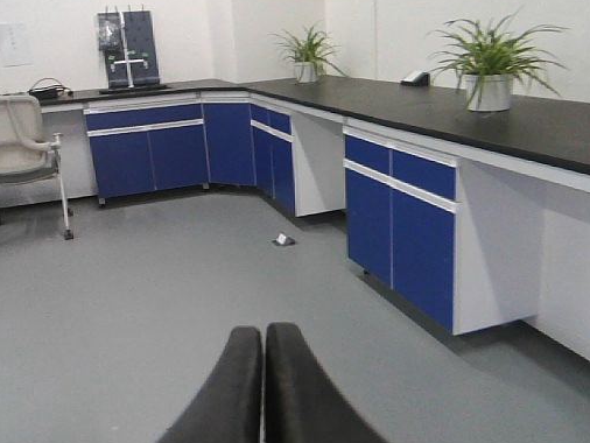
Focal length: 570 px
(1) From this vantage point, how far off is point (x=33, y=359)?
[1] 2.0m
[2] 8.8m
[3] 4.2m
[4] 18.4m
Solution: 1
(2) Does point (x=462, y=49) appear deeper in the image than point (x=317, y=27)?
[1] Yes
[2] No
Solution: 2
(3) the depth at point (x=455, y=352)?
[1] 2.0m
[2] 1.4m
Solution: 1
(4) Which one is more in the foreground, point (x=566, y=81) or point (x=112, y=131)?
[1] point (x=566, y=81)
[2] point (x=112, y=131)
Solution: 1
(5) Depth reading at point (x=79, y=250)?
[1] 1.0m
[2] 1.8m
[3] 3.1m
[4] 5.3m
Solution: 3
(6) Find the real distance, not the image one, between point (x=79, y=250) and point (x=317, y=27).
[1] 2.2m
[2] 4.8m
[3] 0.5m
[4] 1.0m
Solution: 1
